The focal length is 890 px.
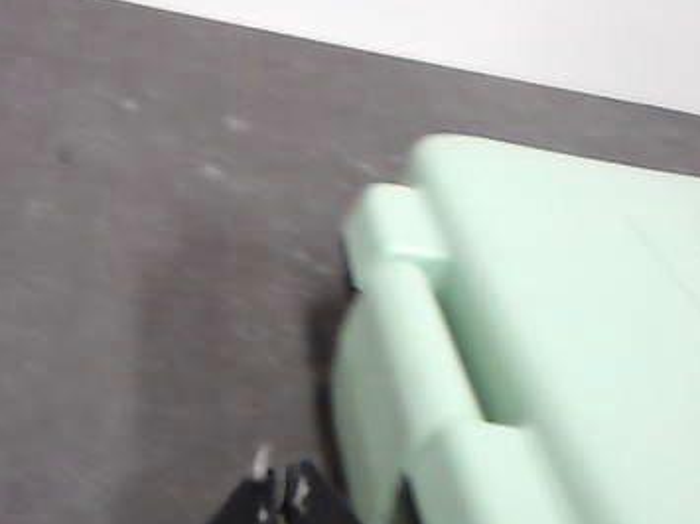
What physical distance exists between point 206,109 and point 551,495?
388 millimetres

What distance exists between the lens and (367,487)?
0.255m

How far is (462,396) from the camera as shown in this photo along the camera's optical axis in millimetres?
230

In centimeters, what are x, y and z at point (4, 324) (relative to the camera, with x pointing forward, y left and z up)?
(31.5, 12.5, -2.2)

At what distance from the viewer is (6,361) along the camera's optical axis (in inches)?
11.75

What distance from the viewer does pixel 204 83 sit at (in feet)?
1.866

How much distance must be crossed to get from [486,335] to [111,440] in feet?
0.408

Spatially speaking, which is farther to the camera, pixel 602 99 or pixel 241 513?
pixel 602 99

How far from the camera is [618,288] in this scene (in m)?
0.273

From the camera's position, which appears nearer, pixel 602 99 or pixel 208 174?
pixel 208 174

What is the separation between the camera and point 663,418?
0.726ft

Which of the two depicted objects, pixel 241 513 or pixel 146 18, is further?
pixel 146 18

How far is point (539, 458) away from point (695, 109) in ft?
2.201

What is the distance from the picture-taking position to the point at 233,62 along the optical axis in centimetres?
61.6

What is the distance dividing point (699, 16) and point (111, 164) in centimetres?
53.1

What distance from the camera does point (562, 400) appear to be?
21.9 cm

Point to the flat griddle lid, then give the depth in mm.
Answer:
(663, 398), 228 mm

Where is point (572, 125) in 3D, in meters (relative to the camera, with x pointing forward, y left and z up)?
(0.690, -0.166, 0.103)
